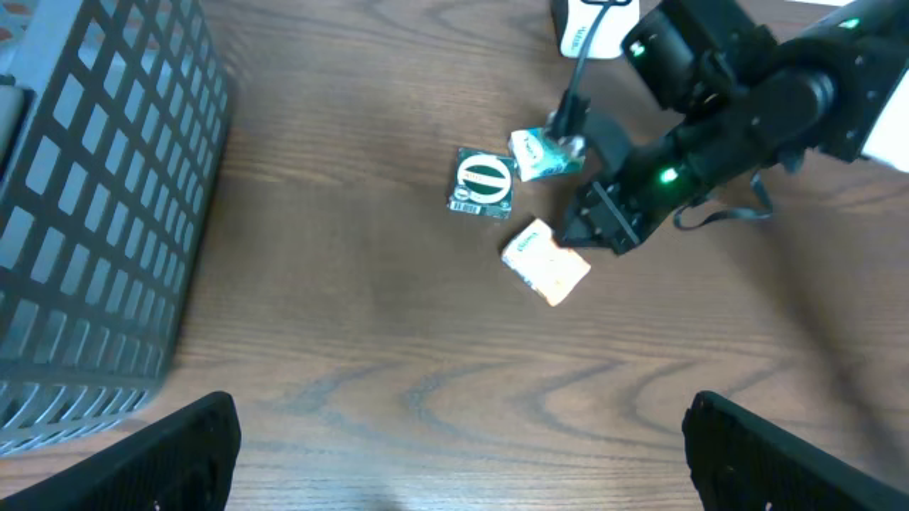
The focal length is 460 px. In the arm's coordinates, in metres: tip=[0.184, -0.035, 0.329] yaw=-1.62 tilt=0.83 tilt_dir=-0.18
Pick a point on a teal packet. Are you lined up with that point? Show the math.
Teal packet: pixel (544, 161)
Where the gripper would land, going straight down: (400, 429)
Gap right in the picture ≈ 0.136 m
Gap up in the picture ≈ 0.269 m
Picture right, in the arm's axes = (cos(yaw), sin(yaw)) = (cos(-1.62), sin(-1.62)) = (-0.049, -0.999)
Picture up, in the arm's axes = (-sin(yaw), cos(yaw)) = (0.999, -0.049)
Move = gap right × picture right + gap up × picture up = 0.136 × (-0.049, -0.999) + 0.269 × (0.999, -0.049) = (0.262, -0.149) m
Target = tip + move = (0.184, -0.035) + (0.262, -0.149) = (0.446, -0.184) m
Distance to move = √(0.262² + (-0.149)²) = 0.301 m
Lined up (within 0.02 m)? 0.301 ≥ 0.02, so no
